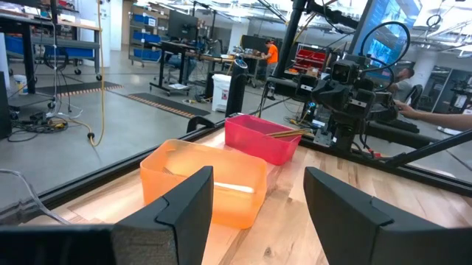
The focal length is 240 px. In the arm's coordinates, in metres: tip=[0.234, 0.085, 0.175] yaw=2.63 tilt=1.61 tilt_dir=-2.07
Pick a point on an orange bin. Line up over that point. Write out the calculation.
Orange bin: pixel (181, 157)
Spot straight below the gripper: below the picture
Offset right in the picture ≈ -0.094 m
Offset up in the picture ≈ 0.312 m
Picture right, in the arm's axes = (cos(yaw), sin(yaw)) = (cos(2.63), sin(2.63)) = (-0.872, 0.490)
Picture up, in the arm's axes = (-sin(yaw), cos(yaw)) = (-0.490, -0.872)
Move = offset right × picture right + offset up × picture up = -0.094 × (-0.872, 0.490) + 0.312 × (-0.490, -0.872) = (-0.071, -0.318) m
Target = tip + move = (0.234, 0.085) + (-0.071, -0.318) = (0.163, -0.233) m
Length of the move = √((-0.071)² + (-0.318)²) = 0.326 m
Lined up to begin with (within 0.02 m)? 0.326 ≥ 0.02, so no
